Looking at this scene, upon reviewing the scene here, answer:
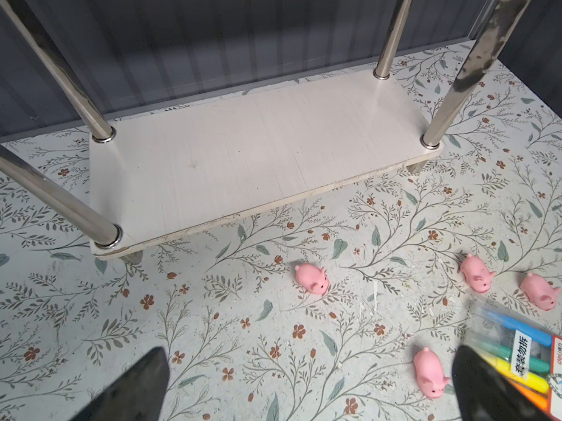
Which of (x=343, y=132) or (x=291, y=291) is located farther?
(x=343, y=132)

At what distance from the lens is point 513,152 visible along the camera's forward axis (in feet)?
1.618

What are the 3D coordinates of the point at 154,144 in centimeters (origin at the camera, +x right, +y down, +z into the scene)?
(-17.8, -8.9, 42.8)

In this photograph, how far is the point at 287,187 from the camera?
390 mm

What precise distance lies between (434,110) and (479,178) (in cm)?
16.2

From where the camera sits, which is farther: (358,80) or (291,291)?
(358,80)

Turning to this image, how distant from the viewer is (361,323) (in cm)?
36.9

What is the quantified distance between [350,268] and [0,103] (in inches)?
24.11

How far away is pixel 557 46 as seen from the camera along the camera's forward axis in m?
0.537

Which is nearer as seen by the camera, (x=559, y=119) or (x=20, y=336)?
(x=20, y=336)

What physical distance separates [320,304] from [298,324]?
3.7cm

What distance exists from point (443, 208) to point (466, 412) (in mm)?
422

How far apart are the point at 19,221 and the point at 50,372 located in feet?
0.698

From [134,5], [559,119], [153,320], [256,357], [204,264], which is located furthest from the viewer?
[559,119]

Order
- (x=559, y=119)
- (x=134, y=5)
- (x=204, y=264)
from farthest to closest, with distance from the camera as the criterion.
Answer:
(x=559, y=119)
(x=134, y=5)
(x=204, y=264)

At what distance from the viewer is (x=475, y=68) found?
313mm

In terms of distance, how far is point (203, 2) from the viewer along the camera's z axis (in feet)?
1.539

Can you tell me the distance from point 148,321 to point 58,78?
285 millimetres

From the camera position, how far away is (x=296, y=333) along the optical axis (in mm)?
368

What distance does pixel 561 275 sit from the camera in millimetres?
387

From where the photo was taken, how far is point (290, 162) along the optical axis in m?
0.409

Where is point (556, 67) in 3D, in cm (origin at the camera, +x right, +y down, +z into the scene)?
(59.7, -28.9, 55.0)

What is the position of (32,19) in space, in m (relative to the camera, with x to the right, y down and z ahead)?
(-0.248, -0.181, 0.310)
